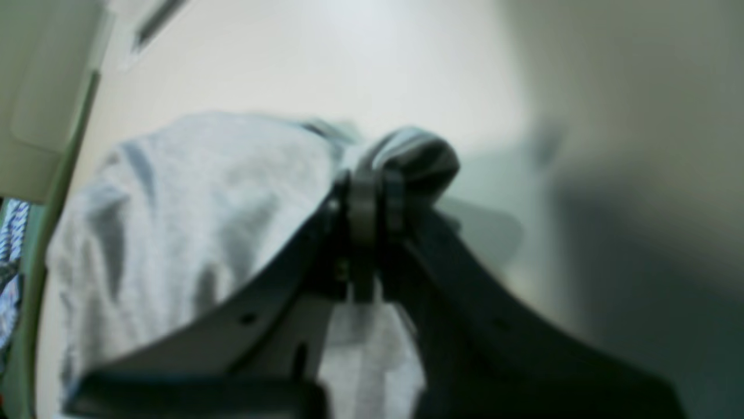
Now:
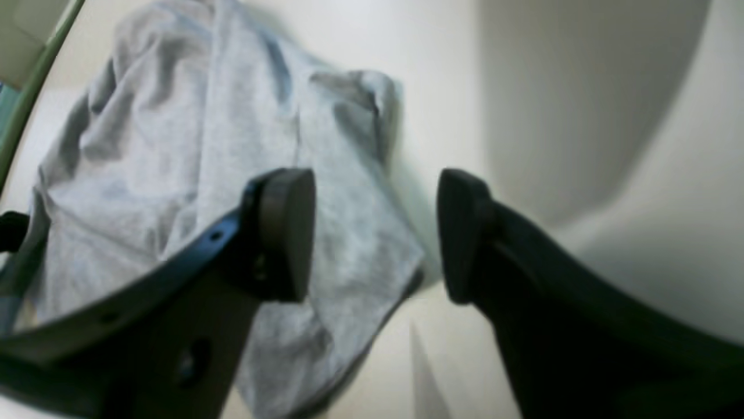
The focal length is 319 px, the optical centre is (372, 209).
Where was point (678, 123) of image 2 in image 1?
out of view
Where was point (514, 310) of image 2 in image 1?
on the gripper
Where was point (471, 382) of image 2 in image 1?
out of view
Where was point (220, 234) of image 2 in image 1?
on the gripper
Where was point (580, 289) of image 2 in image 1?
on the gripper
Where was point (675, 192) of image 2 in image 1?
out of view
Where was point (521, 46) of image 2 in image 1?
[624, 178]
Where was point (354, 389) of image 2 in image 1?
out of view
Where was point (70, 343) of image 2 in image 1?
on the gripper
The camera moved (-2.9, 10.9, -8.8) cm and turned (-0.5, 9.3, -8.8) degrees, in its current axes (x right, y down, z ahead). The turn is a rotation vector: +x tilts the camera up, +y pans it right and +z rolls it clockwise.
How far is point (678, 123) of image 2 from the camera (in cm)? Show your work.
Match in image 1: out of view, so can't triangulate
Depth by eye ~ 16.7 cm
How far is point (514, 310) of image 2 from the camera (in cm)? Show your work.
Match in image 1: it moves with the camera, so can't triangulate
Depth by eye ~ 7.0 cm
